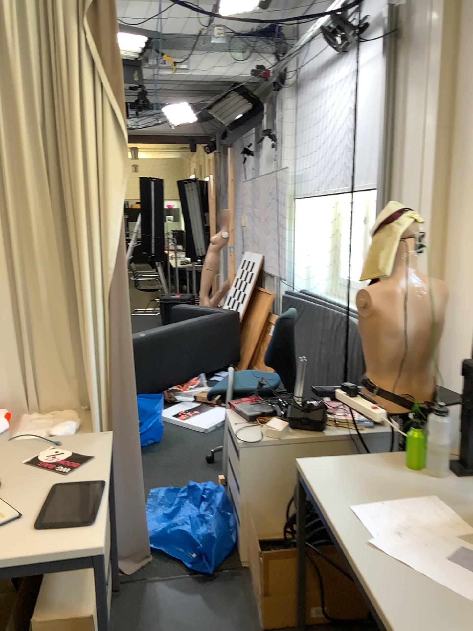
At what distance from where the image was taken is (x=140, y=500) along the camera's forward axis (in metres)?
2.46

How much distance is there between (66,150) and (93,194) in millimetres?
227

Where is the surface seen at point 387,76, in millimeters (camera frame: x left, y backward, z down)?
(-799, -2771, -1226)

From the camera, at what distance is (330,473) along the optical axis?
1804 millimetres

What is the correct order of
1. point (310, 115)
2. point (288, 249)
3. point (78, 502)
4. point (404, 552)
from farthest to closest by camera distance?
point (288, 249) > point (310, 115) > point (78, 502) > point (404, 552)

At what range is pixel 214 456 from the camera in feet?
11.5

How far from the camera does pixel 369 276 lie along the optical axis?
2.10 meters

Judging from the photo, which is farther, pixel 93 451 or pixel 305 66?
pixel 305 66

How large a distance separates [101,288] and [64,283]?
28 centimetres

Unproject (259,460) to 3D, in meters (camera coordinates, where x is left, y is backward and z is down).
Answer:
(-0.11, -2.39, 0.69)

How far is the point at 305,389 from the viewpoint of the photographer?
371 cm

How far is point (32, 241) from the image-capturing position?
2314mm

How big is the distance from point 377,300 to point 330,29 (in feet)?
5.80

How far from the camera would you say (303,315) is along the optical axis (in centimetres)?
424

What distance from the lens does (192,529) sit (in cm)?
249

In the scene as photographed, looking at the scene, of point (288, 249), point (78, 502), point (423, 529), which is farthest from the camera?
point (288, 249)

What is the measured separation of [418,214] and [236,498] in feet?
5.39

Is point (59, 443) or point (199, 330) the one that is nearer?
point (59, 443)

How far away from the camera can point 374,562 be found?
135 centimetres

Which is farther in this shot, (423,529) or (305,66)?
(305,66)

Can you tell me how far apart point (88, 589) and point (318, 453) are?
121 centimetres

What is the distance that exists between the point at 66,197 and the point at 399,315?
149 centimetres

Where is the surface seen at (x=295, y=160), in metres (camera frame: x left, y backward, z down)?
(-0.52, -4.51, -1.27)
